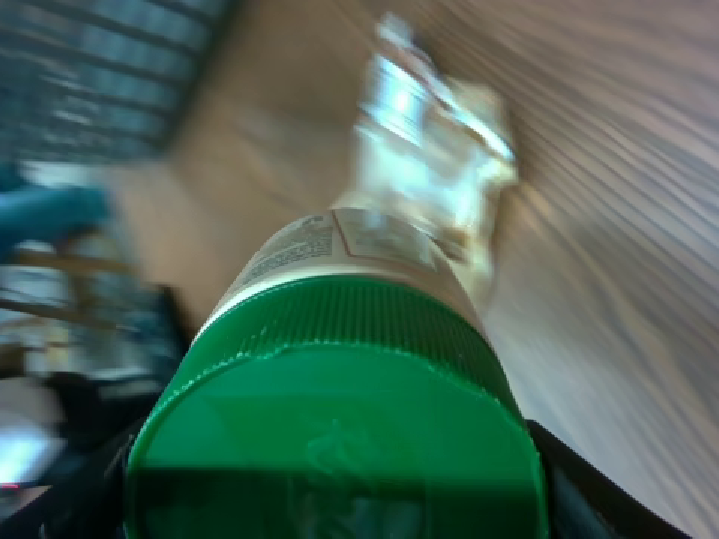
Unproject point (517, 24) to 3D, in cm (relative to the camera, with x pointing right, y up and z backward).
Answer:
(9.7, 15.1, -30.0)

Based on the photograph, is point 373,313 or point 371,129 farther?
point 371,129

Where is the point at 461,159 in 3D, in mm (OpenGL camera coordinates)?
(60, 64, -287)

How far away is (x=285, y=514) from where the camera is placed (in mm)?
79

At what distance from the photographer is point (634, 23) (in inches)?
10.14

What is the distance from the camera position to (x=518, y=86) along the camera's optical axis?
0.978 feet

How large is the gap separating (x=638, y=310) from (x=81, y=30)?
1.503 ft

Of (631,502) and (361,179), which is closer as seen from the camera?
(631,502)

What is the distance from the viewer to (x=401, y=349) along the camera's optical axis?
0.07m

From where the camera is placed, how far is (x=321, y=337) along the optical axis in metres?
0.07

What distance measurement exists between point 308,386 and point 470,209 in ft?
0.77

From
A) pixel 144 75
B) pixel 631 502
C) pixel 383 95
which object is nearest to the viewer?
pixel 631 502

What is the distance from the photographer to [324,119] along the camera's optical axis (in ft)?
1.34

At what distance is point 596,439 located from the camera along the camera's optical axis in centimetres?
26.5

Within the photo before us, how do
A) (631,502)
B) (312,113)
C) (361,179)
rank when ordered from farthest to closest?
(312,113) → (361,179) → (631,502)

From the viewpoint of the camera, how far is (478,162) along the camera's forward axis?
0.28 meters

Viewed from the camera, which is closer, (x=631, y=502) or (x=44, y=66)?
(x=631, y=502)

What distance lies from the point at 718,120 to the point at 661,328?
0.10m

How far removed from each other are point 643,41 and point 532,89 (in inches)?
2.36

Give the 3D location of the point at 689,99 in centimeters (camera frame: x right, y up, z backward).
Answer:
(16.3, 8.4, -24.1)

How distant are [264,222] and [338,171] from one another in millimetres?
100

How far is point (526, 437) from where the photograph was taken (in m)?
0.07

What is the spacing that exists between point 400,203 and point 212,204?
0.27 m
